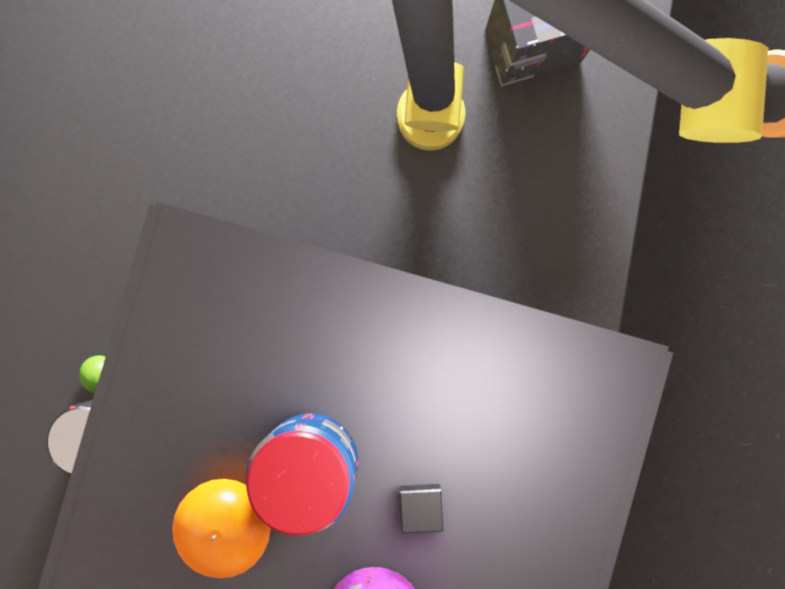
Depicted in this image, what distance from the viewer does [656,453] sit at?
6.267 feet

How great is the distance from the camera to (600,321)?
127.9 cm

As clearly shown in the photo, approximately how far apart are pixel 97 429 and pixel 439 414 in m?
0.259

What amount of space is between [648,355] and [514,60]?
1.454ft

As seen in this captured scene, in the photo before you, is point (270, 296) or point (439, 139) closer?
point (270, 296)

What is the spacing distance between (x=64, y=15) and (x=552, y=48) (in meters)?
0.573

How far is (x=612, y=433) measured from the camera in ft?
2.727

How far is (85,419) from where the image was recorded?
1.129 meters

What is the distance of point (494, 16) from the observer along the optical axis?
3.902ft

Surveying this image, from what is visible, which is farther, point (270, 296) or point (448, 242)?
point (448, 242)

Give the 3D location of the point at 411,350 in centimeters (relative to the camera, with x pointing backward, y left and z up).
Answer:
(-83.3, -1.4, -4.3)

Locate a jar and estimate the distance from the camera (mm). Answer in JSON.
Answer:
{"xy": [302, 475], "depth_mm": 709}

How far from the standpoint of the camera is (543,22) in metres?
1.113

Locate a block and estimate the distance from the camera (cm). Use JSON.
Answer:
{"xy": [421, 508], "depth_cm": 79.9}

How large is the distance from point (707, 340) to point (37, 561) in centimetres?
117.8

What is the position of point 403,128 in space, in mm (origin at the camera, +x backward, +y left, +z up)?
(-1252, -13, 189)

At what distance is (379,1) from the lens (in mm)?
1289

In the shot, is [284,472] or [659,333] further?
[659,333]

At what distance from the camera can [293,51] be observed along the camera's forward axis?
1.287m
